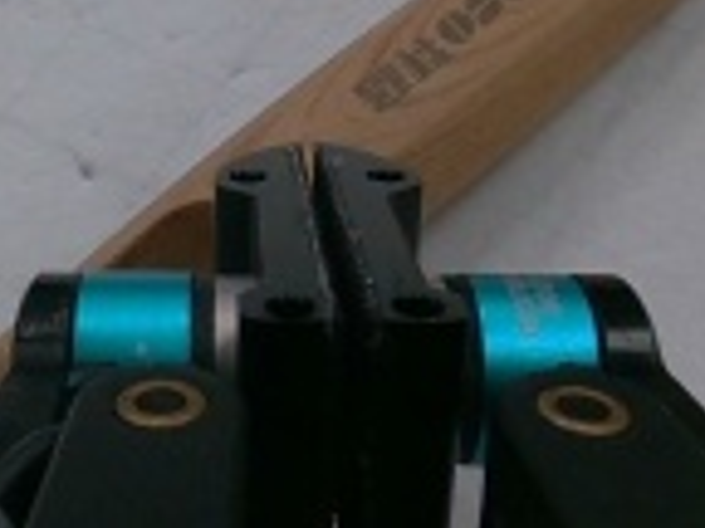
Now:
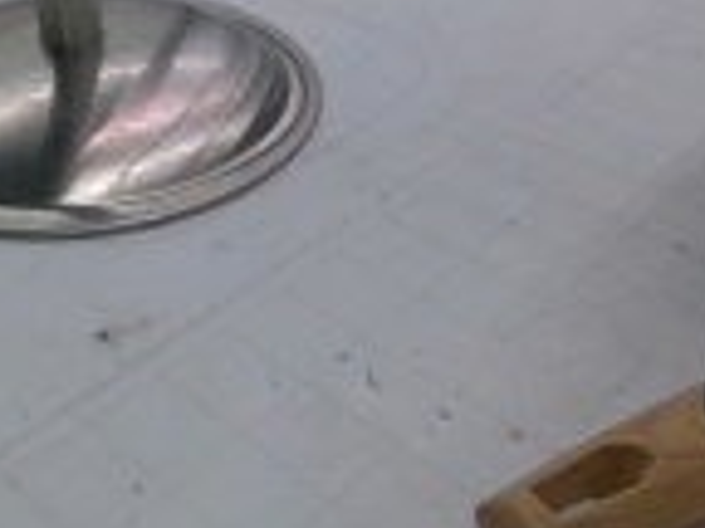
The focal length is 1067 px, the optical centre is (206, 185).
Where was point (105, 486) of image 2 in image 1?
out of view
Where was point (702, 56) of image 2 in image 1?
out of view
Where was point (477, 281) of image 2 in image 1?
out of view
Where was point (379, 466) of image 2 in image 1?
out of view
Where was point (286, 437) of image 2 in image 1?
out of view
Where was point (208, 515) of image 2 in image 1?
out of view
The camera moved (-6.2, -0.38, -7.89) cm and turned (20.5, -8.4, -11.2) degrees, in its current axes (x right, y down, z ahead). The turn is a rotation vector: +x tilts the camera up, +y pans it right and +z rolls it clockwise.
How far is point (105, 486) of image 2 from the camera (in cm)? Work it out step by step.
Match in image 1: out of view, so can't triangulate
Estimated depth ≈ 20.5 cm
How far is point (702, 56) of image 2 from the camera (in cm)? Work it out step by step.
Match in image 1: out of view, so can't triangulate
Estimated depth ≈ 34.2 cm
